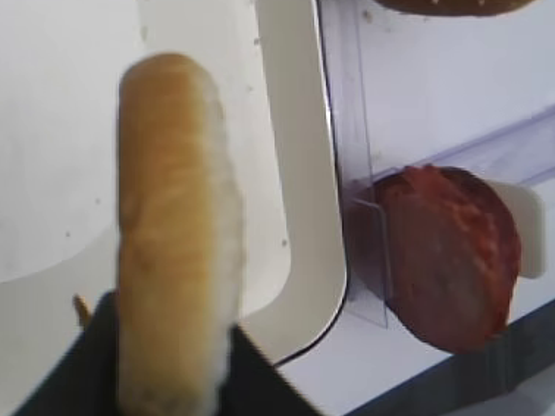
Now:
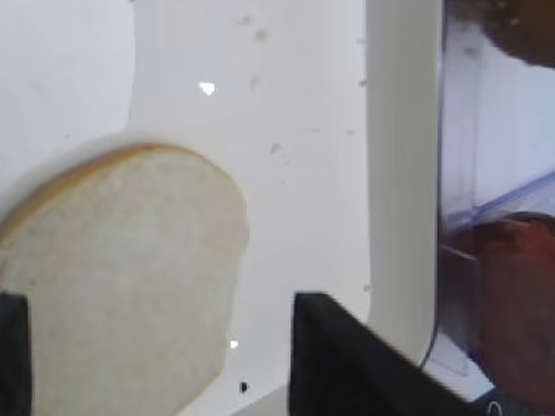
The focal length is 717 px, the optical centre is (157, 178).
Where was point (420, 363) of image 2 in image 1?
[336, 313]
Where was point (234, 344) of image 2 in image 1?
hidden
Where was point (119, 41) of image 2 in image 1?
out of view
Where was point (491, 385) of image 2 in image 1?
[442, 358]
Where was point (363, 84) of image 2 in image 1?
[257, 42]
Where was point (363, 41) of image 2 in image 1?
[252, 3]
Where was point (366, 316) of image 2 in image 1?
[287, 274]
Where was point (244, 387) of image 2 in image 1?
hidden
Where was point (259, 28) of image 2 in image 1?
out of view
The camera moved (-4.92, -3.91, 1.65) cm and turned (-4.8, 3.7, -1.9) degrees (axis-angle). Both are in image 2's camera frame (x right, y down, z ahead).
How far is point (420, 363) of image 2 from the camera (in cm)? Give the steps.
Same point in image 1: (336, 313)
Lens distortion: small
Without the rotation = (336, 313) rotated by (4.8, -3.7, 1.9) degrees = (282, 255)
Parallax in x = 282 - 420 = -138 px
Pixels from centre = 282 - 157 = 125 px
Depth = (focal length · move right - pixels from centre · move ahead) / parallax = (717 · (-4.92) - 125 · 1.65) / (-138) = (-3527.64 - 206.25) / (-138) = -3733.89 / (-138) = 27.1 cm
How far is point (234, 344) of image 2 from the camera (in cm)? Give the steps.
Same point in image 1: hidden, so can't triangulate
Estimated depth ≈ 25.3 cm
